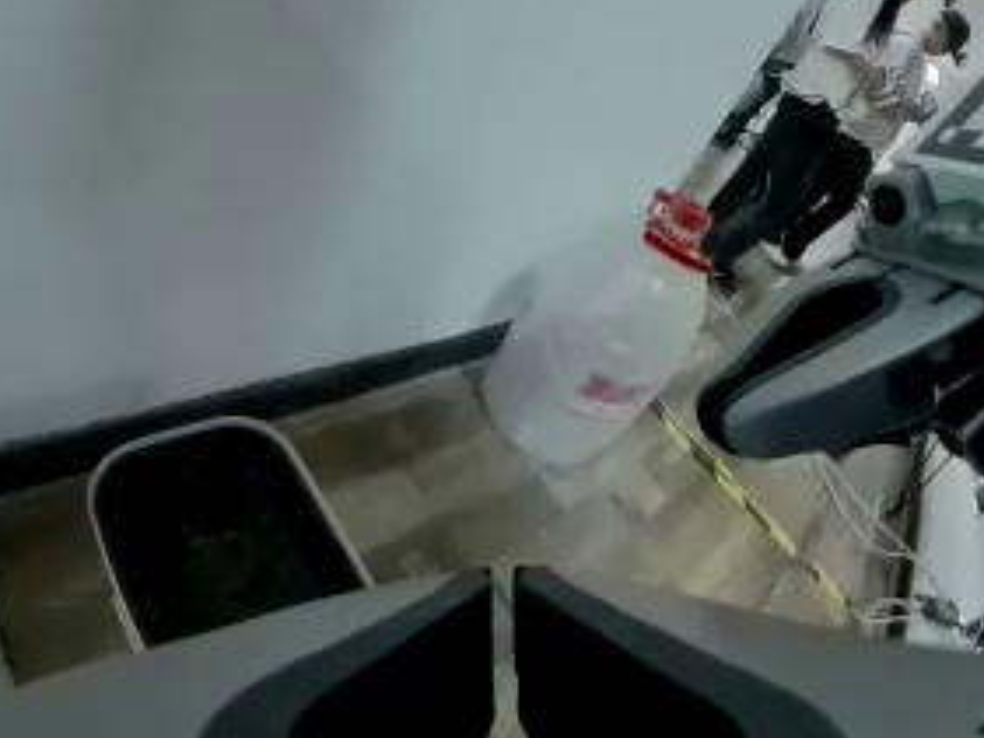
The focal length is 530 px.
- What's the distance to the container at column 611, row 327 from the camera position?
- About 789 millimetres
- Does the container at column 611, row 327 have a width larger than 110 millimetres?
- Yes
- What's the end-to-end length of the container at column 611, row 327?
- About 515 millimetres
